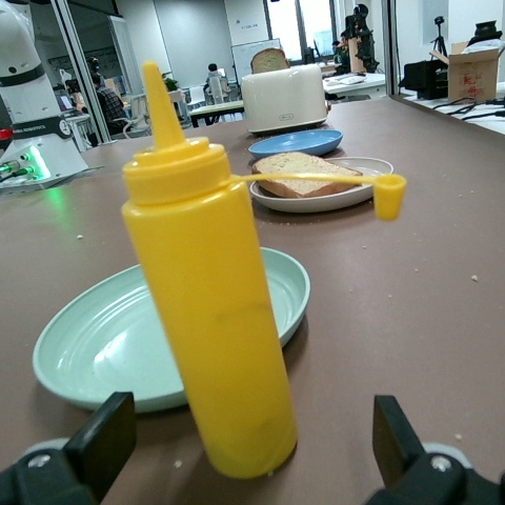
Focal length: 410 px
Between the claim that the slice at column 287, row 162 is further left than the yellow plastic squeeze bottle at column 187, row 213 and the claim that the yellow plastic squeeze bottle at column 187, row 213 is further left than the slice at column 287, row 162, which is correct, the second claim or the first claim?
The second claim.
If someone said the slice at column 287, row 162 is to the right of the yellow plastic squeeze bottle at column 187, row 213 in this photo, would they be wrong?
No.
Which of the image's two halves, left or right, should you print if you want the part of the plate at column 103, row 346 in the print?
Left.
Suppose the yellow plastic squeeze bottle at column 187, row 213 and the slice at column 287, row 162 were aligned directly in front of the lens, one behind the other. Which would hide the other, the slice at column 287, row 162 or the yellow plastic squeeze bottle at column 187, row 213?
The yellow plastic squeeze bottle.
